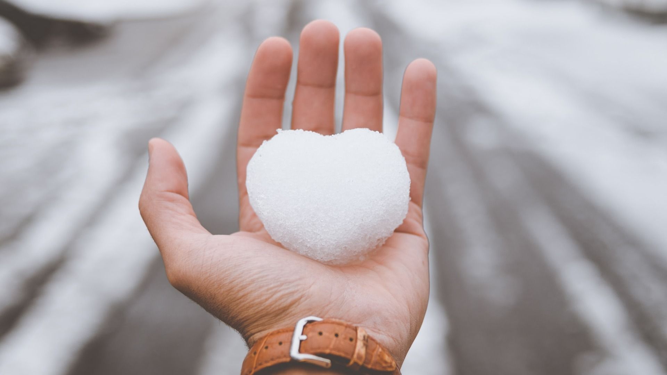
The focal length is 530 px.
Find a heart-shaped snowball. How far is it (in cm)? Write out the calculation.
Location: (329, 191)
Edge pixels: (245, 185), (408, 198)
Apparent span = √((408 - 245)² + (198 - 185)²) = 164 px
Real span ≈ 9.6 cm
Depth = focal length × real span / apparent span = 530 × 9.6 / 164 = 31.0 cm
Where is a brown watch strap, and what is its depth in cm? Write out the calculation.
Location: (323, 346)
Edge pixels: (250, 348), (386, 349)
Apparent span = √((386 - 250)² + (349 - 348)²) = 136 px
Real span ≈ 6.5 cm
Depth = focal length × real span / apparent span = 530 × 6.5 / 136 = 25.3 cm
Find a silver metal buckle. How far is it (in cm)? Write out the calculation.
Location: (302, 338)
Edge pixels: (297, 322), (312, 364)
Apparent span = √((312 - 297)² + (364 - 322)²) = 45 px
Real span ≈ 2.1 cm
Depth = focal length × real span / apparent span = 530 × 2.1 / 45 = 24.7 cm
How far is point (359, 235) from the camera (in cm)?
30.9
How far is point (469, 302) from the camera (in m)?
0.415
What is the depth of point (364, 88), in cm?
38.5
